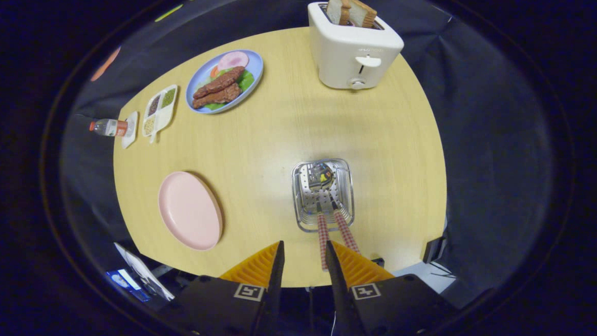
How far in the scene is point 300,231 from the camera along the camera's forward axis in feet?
0.98

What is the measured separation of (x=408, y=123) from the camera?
0.925 ft

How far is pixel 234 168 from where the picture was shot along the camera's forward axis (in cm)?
31.5

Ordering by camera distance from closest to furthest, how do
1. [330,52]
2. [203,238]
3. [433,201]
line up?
[330,52], [433,201], [203,238]

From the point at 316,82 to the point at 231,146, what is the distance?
0.23 metres

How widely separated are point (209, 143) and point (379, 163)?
35.4 centimetres

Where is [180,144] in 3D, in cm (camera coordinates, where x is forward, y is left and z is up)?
(32.6, 29.0, 6.9)

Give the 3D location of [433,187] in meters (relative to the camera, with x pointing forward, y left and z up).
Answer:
(0.270, -0.295, -0.046)

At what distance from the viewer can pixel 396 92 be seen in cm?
28.5

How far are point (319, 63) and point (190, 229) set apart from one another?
1.629ft

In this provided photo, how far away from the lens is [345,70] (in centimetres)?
22.1

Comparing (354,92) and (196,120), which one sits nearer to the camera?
(354,92)

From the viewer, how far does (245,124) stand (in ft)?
1.03

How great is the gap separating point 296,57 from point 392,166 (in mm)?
353

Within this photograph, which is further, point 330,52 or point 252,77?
point 252,77

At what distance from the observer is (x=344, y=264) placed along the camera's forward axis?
0.09 metres

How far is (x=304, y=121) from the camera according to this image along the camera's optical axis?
0.996 feet
